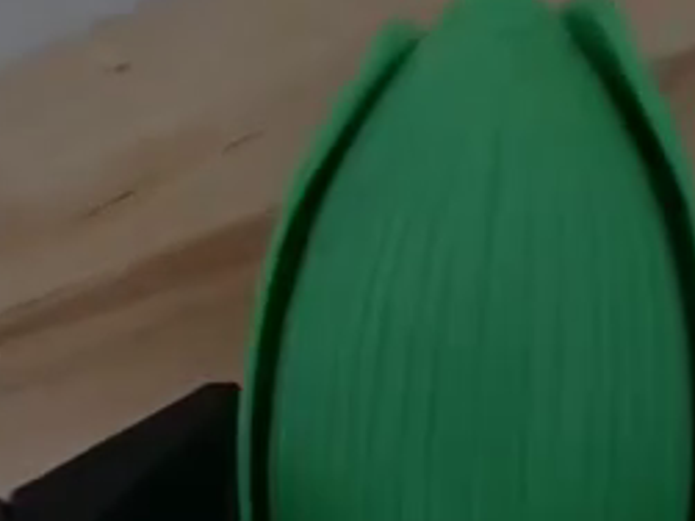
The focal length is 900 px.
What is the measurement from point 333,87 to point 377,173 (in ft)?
0.12

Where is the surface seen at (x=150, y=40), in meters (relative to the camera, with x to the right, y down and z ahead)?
(-0.028, -0.032, 0.135)

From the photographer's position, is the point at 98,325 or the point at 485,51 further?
the point at 98,325

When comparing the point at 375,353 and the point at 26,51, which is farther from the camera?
the point at 26,51

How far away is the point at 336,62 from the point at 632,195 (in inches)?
2.12

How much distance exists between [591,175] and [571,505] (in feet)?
0.11

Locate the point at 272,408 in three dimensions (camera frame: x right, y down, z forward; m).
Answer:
(-0.008, 0.016, 0.098)

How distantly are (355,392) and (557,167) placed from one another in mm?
31

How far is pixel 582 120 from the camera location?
9.2 cm

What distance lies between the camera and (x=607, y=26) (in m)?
0.10

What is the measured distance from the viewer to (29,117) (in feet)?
0.46

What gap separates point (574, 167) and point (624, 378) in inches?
0.86

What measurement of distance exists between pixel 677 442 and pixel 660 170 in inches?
1.12

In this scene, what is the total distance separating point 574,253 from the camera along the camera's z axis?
0.288 ft

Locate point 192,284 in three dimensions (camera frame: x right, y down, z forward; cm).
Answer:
(-2.2, 0.4, 13.5)

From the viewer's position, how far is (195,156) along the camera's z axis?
0.13 meters

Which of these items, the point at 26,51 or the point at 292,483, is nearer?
the point at 292,483

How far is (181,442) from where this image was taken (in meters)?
0.09

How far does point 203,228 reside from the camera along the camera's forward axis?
134mm

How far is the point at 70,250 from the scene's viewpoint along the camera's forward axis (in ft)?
0.46

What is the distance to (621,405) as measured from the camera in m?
0.09
